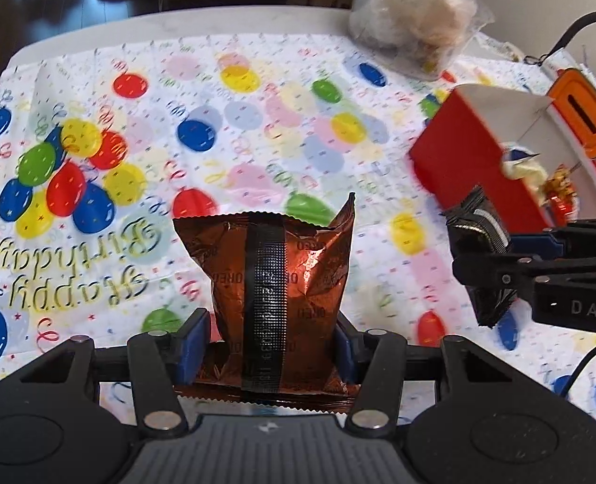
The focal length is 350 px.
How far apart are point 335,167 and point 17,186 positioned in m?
0.317

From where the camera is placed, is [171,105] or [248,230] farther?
[171,105]

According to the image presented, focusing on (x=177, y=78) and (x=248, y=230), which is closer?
(x=248, y=230)

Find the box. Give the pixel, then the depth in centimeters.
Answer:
(460, 153), 32.8 centimeters

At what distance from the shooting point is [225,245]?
0.134 m

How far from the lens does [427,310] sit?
1.010 ft

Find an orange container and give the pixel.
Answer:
[583, 115]

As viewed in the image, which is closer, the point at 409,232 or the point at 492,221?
the point at 492,221

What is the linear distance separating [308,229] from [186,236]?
0.048 metres

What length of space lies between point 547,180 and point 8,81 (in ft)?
2.358

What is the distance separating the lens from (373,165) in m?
0.372

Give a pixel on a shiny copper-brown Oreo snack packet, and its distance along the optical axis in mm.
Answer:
(271, 276), 130 mm

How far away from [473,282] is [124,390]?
0.235 metres

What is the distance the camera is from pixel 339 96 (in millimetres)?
414

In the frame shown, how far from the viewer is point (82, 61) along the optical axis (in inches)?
13.35

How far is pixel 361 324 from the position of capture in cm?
28.5

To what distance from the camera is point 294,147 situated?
35.4cm

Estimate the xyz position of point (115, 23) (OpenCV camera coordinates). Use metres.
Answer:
(-0.258, -0.317, 0.389)

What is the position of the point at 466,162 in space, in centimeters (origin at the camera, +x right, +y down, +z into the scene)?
(17.2, -7.9, 32.4)

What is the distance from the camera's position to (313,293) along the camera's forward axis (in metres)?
0.130
